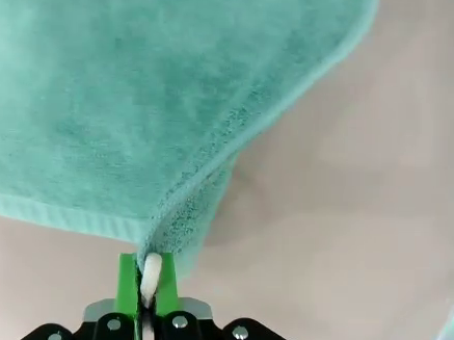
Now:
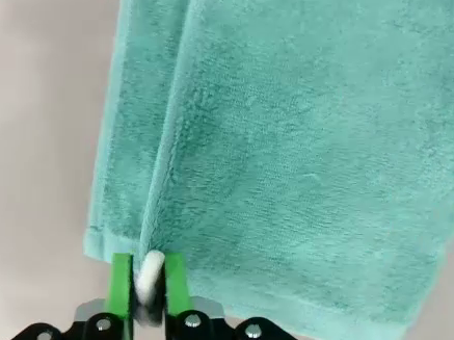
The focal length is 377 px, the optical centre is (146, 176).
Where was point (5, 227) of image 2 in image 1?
out of view
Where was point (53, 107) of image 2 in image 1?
out of view
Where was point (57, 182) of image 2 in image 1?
out of view
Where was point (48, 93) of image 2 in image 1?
out of view
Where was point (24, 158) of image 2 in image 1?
out of view
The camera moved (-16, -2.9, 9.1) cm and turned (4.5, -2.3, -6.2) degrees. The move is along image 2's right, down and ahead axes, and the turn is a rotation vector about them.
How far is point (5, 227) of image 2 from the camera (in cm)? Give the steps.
Match in image 1: out of view, so can't triangulate
Estimated depth ~ 22.3 cm
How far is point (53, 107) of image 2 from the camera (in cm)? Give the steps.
Match in image 1: out of view, so can't triangulate
Estimated depth ~ 19.5 cm
